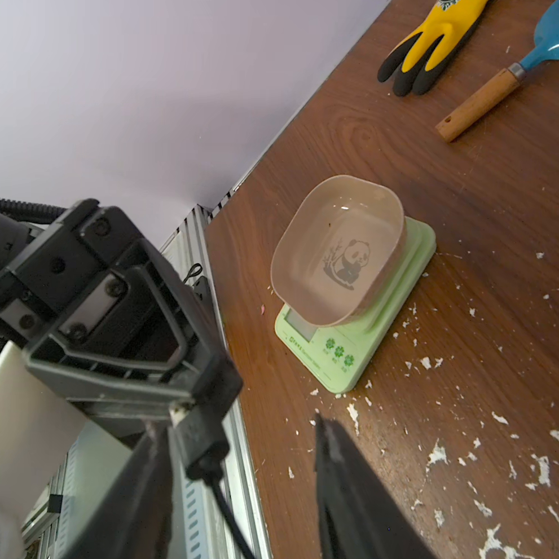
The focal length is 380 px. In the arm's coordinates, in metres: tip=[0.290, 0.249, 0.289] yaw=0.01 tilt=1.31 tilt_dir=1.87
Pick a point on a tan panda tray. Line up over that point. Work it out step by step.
Tan panda tray: at (337, 255)
Where the gripper would land: (550, 534)
Error right in the picture ~ -0.083 m
Error up in the picture ~ 0.234 m
Picture right, in the arm's axes = (cos(yaw), sin(yaw)) = (cos(0.01), sin(0.01)) = (1.000, 0.010)
Picture up, in the arm's axes = (-sin(yaw), cos(yaw)) = (-0.010, 1.000)
Move = error right * picture right + error up * picture up = -0.083 * (1.000, 0.010) + 0.234 * (-0.010, 1.000) = (-0.085, 0.233) m
Target = tip + move = (0.290, 0.249) + (-0.085, 0.233) = (0.205, 0.482) m
Length of the move = sqrt((-0.085)**2 + 0.233**2) = 0.248 m
Lined up already (within 0.02 m)? 0.248 >= 0.02, so no
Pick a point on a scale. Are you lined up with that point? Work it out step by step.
Scale: at (333, 351)
Where the gripper would land: (550, 534)
Error right in the picture ~ -0.118 m
Error up in the picture ~ 0.146 m
Picture right, in the arm's axes = (cos(yaw), sin(yaw)) = (cos(0.01), sin(0.01)) = (1.000, 0.010)
Picture up, in the arm's axes = (-sin(yaw), cos(yaw)) = (-0.010, 1.000)
Move = error right * picture right + error up * picture up = -0.118 * (1.000, 0.010) + 0.146 * (-0.010, 1.000) = (-0.119, 0.145) m
Target = tip + move = (0.290, 0.249) + (-0.119, 0.145) = (0.171, 0.394) m
Length of the move = sqrt((-0.119)**2 + 0.145**2) = 0.188 m
Lined up (within 0.02 m)? 0.188 >= 0.02, so no
